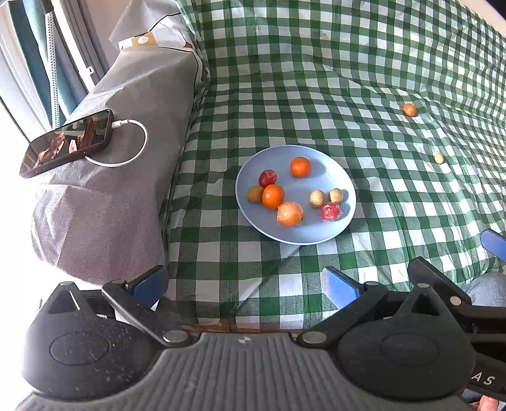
How far off is the phone at (87, 136) from whoever took this picture in meters? No need to be exact. Reply in plain English.
=> Its depth is about 0.24 m.
How far off is the small yellow fruit at (253, 194) from whoever took this picture in meters? No need to be exact. Reply in plain English.
=> Its depth is about 0.37 m.
How far off is the small tan fruit at (336, 196) from whoever took this picture in meters? No need to be exact. Reply in plain English.
=> Its depth is about 0.36 m.
How far off is the small orange fruit at (273, 196) from whoever took this picture in meters? No need to be exact. Reply in plain English.
=> Its depth is about 0.35 m.
For a two-finger grasp, how wide is the small orange fruit at (273, 196) in meters? No need to be exact. Reply in plain English.
=> roughly 0.03 m
distance the small yellow fruit at (253, 194) and the small orange fruit at (273, 196)
Answer in meters. No need to be exact. Reply in plain English.
=> About 0.03 m apart.
How far do you reckon the small tan fruit at (336, 196) is from the phone at (87, 136) in meters? No need to be exact. Reply in plain English.
=> roughly 0.38 m
